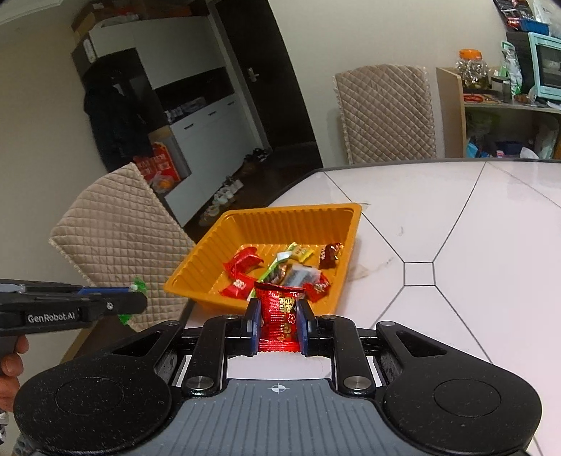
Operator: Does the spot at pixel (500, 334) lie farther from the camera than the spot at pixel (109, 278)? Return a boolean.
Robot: False
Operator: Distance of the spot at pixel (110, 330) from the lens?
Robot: 1575mm.
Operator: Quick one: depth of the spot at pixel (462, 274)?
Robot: 312mm.
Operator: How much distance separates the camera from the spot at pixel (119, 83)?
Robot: 1775mm.
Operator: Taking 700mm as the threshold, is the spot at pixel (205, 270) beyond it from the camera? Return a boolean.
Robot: False
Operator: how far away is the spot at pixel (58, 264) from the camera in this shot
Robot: 1402mm.
